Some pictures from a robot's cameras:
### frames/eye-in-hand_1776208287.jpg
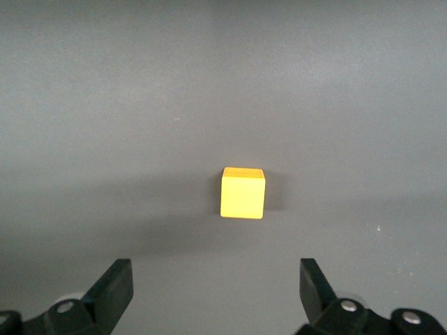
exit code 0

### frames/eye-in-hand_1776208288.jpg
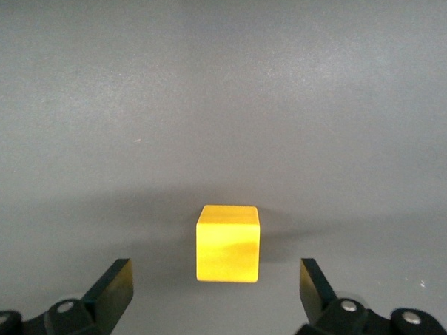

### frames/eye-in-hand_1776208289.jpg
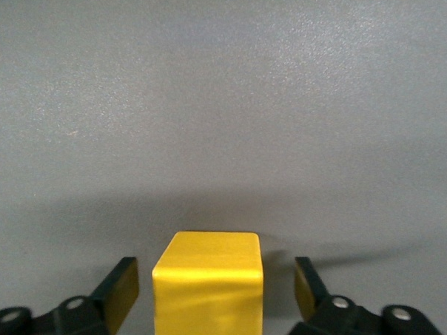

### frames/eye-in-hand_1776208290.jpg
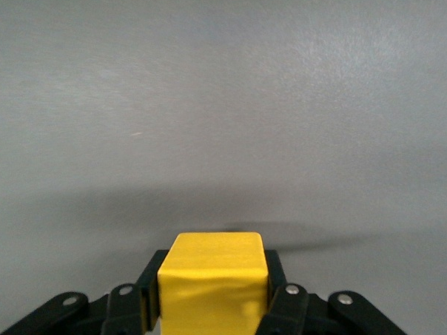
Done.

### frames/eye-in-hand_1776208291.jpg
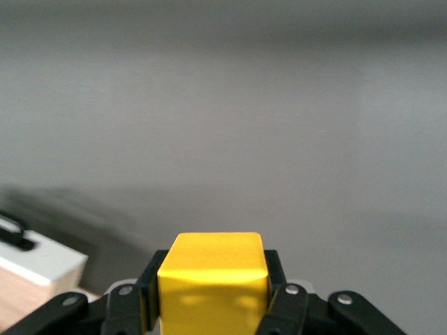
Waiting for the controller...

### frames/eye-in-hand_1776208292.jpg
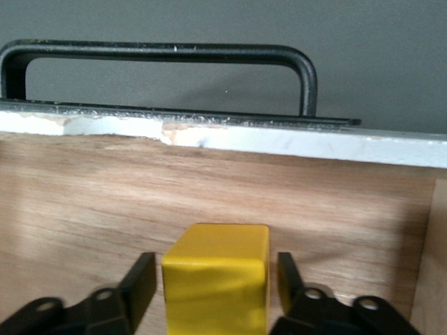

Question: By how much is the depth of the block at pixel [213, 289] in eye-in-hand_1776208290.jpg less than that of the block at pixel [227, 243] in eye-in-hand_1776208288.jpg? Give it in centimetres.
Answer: 9.8

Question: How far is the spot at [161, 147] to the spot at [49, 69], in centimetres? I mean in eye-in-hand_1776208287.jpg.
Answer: 17.1

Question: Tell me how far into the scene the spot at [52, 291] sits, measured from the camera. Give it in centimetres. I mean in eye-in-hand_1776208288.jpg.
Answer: 29.6

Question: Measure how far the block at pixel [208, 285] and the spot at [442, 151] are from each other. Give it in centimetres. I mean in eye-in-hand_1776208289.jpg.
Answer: 15.1

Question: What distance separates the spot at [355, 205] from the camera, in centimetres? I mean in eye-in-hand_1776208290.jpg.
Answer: 20.5

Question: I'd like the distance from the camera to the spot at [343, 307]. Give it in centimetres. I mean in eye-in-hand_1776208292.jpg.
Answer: 10.9

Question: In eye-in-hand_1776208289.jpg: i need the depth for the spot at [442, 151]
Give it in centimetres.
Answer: 16.1

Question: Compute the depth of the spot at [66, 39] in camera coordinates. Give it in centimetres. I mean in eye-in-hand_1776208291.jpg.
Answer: 51.4

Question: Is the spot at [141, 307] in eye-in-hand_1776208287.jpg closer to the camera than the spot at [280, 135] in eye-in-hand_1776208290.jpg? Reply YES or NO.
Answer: NO

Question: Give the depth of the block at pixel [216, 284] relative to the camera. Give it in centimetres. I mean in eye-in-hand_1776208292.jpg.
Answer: 13.1

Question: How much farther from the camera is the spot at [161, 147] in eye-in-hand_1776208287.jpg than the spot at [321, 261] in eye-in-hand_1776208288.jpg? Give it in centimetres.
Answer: 10.2

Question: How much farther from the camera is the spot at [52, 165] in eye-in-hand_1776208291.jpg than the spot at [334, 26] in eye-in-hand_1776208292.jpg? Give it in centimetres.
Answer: 31.6

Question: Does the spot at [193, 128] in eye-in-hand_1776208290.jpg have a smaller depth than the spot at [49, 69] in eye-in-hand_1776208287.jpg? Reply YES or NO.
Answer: YES

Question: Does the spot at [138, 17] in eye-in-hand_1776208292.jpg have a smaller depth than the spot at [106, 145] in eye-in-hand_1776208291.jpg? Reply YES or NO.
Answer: YES

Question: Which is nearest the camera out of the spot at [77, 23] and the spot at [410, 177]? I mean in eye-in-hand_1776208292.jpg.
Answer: spot at [410, 177]

